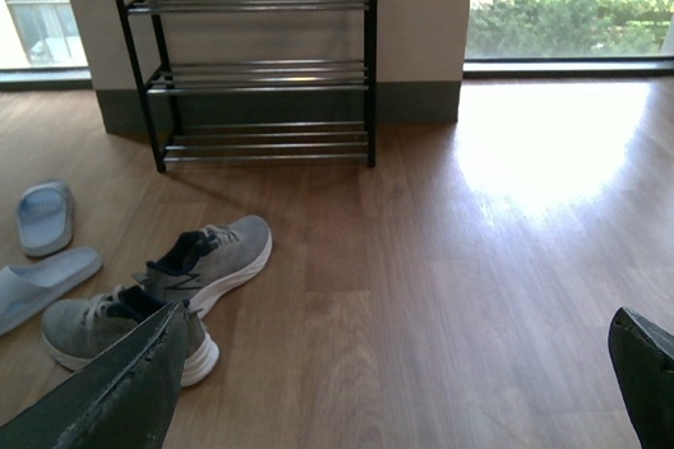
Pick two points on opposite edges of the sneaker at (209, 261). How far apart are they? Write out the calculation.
Physical span ≈ 11.2 cm
Opposite edges: (186, 232), (231, 289)
Apparent span = √((231 - 186)² + (289 - 232)²) = 73 px
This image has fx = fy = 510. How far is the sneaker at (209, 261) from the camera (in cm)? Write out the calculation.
Depth = focal length × physical span / apparent span = 510 × 11.2 / 73 = 78.2 cm
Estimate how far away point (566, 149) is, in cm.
120.0
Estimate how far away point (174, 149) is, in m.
1.17
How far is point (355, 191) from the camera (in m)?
1.04
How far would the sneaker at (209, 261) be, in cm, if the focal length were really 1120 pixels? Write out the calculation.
Depth = focal length × physical span / apparent span = 1120 × 11.2 / 73 = 171.8 cm
